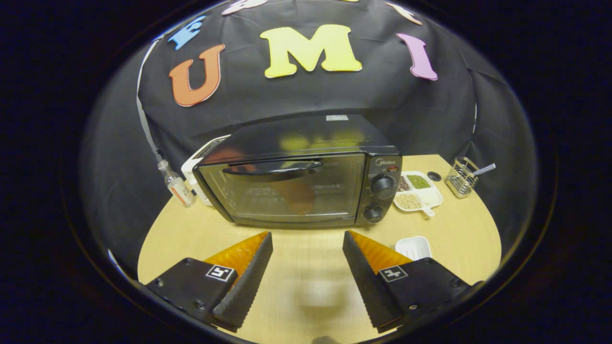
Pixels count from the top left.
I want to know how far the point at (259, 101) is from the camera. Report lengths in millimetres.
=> The depth is 490 mm.
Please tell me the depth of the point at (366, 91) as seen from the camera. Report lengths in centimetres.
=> Depth: 46.4 cm.
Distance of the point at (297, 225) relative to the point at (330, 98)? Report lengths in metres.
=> Approximately 0.486 m.
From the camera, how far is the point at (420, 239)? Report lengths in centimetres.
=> Around 20.1 cm.
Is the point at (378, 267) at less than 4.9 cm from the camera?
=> no
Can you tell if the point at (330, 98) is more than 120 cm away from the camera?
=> no
